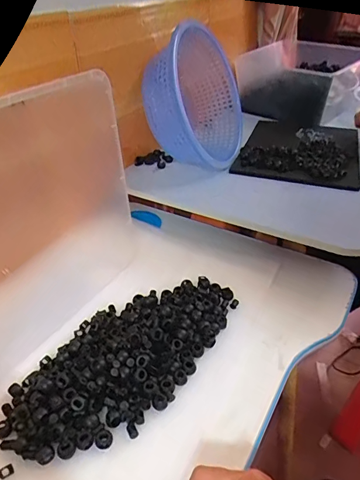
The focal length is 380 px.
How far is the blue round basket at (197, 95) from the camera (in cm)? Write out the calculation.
Opposite edges: (182, 21), (219, 171)
True span ≈ 32.0 cm
Apparent span = √((219 − 182)² + (171 − 21)²) = 154 px
Distance from the camera = focal length × true span / apparent span = 380 × 32.0 / 154 = 79.0 cm
